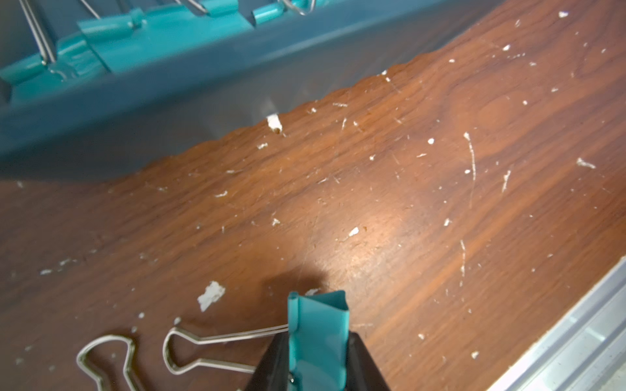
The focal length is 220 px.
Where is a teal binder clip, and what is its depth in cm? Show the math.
Position in the image: (318, 315)
Edges: (288, 340), (347, 340)
Size in pixels = 347 - 288 = 59 px
Actual size: about 2.4 cm
Depth = focal length * actual size / size in pixels = 220 * 2.4 / 59 = 8.9 cm
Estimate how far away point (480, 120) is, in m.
0.130
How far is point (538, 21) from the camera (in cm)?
13.7
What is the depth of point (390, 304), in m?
0.121
